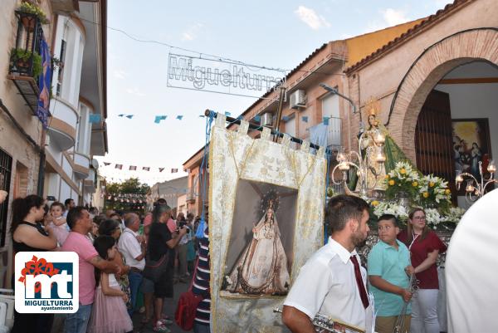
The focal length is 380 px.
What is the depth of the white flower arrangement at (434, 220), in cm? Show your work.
Edge pixels: (434, 208), (434, 229)
Actual span: about 29.2 cm
Span in the image = 229 - 208 = 21 px
Depth = focal length * actual span / span in the image = 380 * 29.2 / 21 = 528.4 cm
